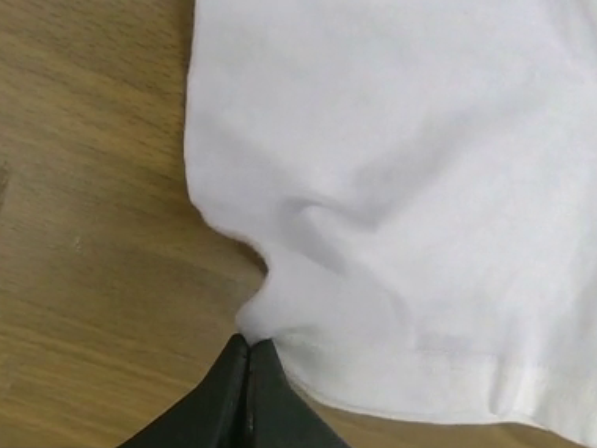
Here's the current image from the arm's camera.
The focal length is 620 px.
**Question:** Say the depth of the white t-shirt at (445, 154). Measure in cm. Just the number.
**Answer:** 19.1

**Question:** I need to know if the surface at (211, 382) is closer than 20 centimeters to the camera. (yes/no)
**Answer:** yes

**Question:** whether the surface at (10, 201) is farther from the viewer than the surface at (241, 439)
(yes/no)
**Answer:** yes

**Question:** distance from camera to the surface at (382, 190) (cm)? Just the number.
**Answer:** 19.1

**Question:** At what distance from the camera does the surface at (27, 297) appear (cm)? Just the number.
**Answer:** 18.1

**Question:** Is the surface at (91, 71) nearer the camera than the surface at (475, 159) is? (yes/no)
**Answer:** yes

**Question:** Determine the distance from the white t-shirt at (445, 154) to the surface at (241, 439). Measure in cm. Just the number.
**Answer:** 12.5

